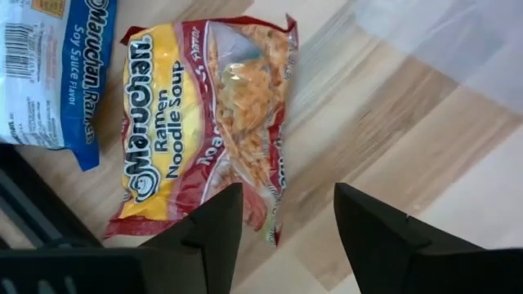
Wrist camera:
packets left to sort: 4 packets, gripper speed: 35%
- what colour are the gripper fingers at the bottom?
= the gripper fingers are black.
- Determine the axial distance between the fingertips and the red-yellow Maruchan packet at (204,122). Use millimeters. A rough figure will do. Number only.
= 51
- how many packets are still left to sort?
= 4 packets
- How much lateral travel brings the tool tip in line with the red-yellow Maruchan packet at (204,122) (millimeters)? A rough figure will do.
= 44 to the left
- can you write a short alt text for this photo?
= two packets lie on a wood-look surface in front of a black gripper.
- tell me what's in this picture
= a close view of a wood-patterned surface with a yellow and red maruchan ramen noodle soup packet, part of a blue and white packet beside it, and two dark gripper fingers at the bottom edge.
